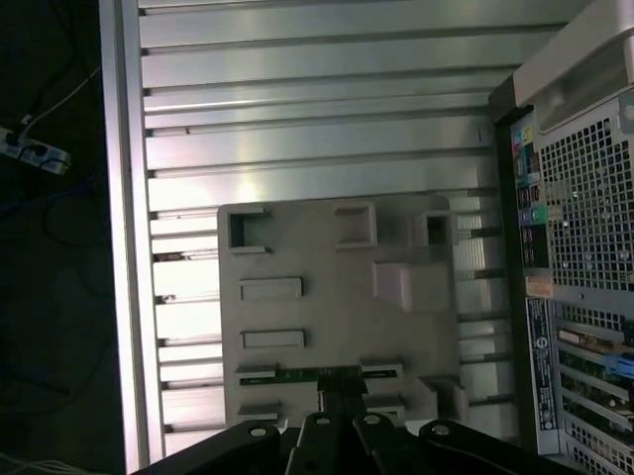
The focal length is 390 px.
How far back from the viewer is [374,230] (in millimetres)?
326

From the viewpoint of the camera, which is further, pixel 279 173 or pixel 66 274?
pixel 66 274

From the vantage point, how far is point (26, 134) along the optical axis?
1142 mm

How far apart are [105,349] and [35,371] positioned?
215mm

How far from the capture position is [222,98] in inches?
14.69

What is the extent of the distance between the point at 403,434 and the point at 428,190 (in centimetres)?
29.9

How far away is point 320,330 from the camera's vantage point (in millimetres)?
358

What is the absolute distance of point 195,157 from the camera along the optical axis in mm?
370

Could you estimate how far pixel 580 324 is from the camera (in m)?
0.306

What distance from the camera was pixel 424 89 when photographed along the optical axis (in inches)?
14.85

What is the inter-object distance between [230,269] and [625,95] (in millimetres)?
311

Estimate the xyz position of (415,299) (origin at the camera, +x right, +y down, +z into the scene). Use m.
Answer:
(0.057, 0.032, 0.225)

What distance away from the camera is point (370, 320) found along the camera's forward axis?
1.182 feet

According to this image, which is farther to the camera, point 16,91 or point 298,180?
point 16,91

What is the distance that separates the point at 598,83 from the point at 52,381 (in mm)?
1391

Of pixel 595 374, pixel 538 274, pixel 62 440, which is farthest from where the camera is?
pixel 62 440

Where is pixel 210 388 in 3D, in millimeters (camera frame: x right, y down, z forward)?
(-97, 135, 363)

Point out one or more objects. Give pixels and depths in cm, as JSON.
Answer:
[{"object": "grey fixture plate", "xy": [337, 317], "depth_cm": 35.9}]
